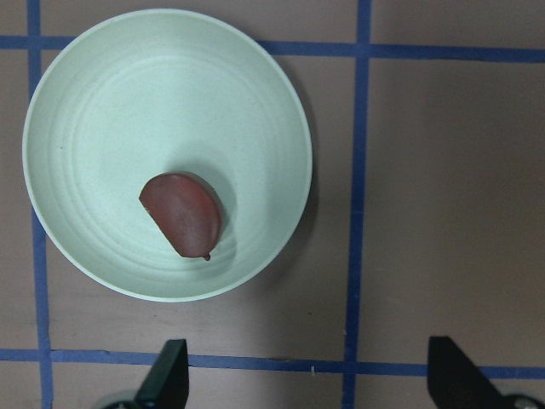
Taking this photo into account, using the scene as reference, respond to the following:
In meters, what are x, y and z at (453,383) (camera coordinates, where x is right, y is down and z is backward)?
(0.057, 0.057, -0.125)

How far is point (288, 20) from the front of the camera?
282mm

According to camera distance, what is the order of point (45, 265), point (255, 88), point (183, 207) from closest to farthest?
1. point (183, 207)
2. point (255, 88)
3. point (45, 265)

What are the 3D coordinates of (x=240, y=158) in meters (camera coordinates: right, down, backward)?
(-0.026, -0.033, -0.288)

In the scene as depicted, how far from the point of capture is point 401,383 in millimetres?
308

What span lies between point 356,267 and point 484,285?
0.321ft

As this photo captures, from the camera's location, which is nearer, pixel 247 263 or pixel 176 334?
pixel 247 263

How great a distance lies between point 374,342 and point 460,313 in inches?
2.72

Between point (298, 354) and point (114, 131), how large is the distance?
218mm

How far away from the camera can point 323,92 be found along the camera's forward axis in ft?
0.940

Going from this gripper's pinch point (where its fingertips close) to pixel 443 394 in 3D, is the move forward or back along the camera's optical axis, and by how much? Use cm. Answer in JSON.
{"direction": "back", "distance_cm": 2.7}

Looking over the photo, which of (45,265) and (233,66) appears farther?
(45,265)

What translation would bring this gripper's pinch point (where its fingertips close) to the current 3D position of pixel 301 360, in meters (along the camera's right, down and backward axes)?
(0.007, 0.063, -0.147)

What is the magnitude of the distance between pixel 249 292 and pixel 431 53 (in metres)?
0.221

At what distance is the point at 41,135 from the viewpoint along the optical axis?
27.5cm

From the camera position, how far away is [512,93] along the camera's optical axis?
0.284m

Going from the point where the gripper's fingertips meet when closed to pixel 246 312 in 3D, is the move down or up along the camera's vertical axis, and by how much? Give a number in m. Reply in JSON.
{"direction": "down", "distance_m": 0.025}

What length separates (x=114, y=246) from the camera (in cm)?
29.4

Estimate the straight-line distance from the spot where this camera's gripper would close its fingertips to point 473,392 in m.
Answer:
0.066

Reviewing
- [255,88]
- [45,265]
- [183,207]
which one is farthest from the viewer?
[45,265]

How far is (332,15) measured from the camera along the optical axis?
0.281m

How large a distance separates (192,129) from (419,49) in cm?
17.3

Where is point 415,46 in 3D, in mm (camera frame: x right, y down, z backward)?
(100, -113, -282)

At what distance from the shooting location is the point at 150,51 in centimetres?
27.7

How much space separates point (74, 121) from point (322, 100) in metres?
0.180

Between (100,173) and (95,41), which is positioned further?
(100,173)

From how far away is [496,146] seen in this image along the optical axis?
28.8cm
